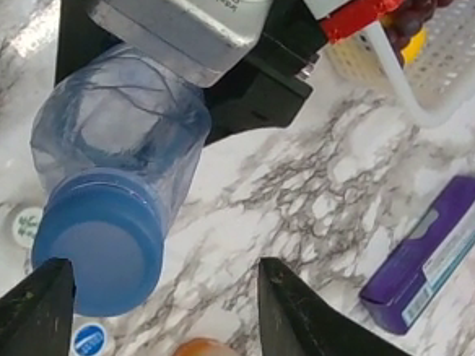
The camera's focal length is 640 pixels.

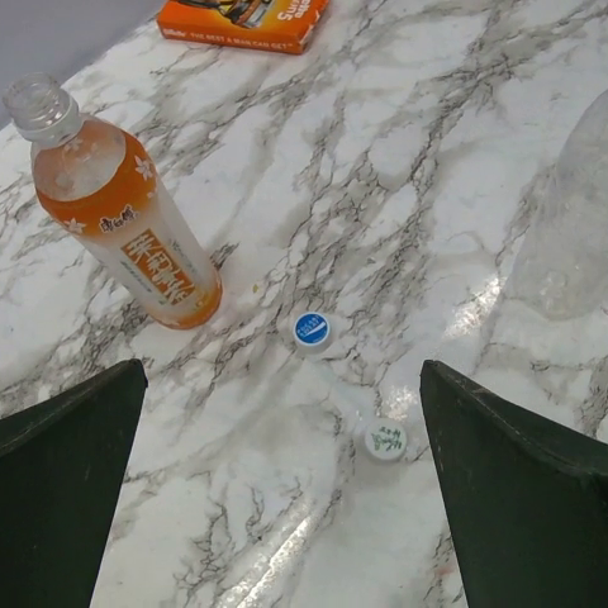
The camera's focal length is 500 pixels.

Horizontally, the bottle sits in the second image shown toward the left.
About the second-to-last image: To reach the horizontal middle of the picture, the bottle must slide right.
